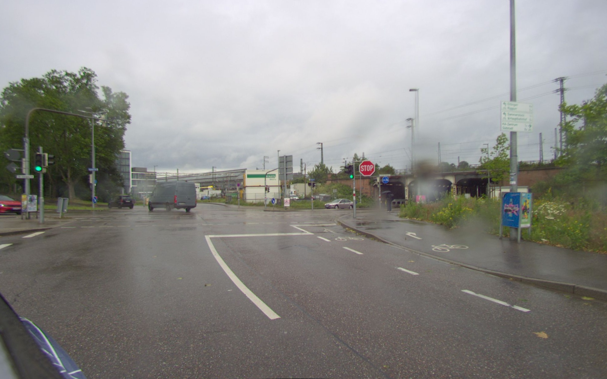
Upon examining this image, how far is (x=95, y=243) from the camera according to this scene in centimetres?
888

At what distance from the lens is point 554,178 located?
38.0 metres

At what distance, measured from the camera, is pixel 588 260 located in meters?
6.68

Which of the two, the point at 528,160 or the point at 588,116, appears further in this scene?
the point at 528,160

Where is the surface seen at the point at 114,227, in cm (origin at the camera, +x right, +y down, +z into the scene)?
(-802, 164, 1373)

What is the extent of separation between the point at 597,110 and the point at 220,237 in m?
16.7

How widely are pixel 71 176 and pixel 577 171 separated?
69013 millimetres

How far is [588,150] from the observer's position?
13.5 m

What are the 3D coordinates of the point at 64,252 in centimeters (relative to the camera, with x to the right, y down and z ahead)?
(-562, 150, 755)

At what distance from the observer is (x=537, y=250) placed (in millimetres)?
7650

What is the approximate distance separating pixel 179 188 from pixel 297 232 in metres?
17.5

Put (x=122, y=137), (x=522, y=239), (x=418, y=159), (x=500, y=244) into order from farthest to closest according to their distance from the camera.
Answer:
(x=122, y=137)
(x=418, y=159)
(x=500, y=244)
(x=522, y=239)

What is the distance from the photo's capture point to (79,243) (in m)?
8.85

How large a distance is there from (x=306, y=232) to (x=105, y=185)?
54.3 m

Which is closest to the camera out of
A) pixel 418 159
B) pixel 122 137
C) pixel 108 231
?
pixel 108 231

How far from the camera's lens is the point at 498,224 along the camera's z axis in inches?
370

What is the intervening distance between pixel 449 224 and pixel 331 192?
1969 inches

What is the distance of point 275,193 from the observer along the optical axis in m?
55.9

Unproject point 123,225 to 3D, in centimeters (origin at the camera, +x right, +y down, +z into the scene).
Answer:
(-769, 160, 1385)

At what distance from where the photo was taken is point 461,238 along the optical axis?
11.0 m

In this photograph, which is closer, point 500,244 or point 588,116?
point 500,244

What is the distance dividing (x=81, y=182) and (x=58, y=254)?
2108 inches

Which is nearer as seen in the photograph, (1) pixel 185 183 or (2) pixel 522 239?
(2) pixel 522 239
